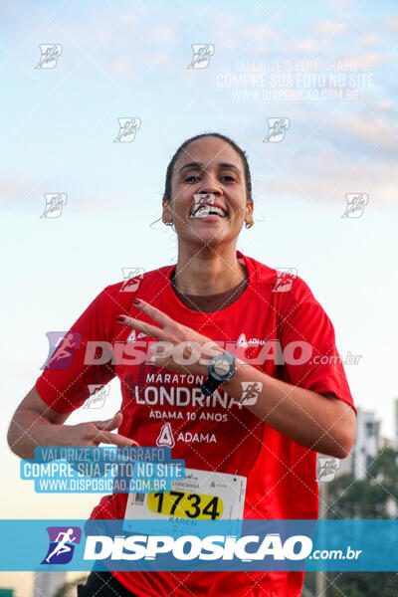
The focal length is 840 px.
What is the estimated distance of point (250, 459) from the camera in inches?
135

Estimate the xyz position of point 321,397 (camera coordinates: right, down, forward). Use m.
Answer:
(0.48, 0.39, 3.31)

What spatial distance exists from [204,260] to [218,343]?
0.45 meters

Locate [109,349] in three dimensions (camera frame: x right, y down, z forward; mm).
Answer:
(-403, 232, 3824)

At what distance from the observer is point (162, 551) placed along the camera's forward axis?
344 centimetres

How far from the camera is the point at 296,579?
3.55 meters

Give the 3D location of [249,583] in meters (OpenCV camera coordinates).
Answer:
(0.20, 1.13, 3.34)

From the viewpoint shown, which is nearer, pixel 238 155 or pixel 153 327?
pixel 153 327

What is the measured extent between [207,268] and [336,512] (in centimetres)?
3436

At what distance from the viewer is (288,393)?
3.24 m

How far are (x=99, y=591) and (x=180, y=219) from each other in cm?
163

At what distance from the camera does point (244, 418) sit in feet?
11.4

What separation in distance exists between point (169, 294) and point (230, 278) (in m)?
0.29

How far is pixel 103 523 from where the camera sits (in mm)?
3645

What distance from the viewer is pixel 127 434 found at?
3.61 metres

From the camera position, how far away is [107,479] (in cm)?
371

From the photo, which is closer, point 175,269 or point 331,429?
point 331,429

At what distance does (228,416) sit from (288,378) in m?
0.30

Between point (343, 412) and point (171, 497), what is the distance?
82cm

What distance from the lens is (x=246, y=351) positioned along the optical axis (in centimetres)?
353

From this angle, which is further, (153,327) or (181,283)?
(181,283)
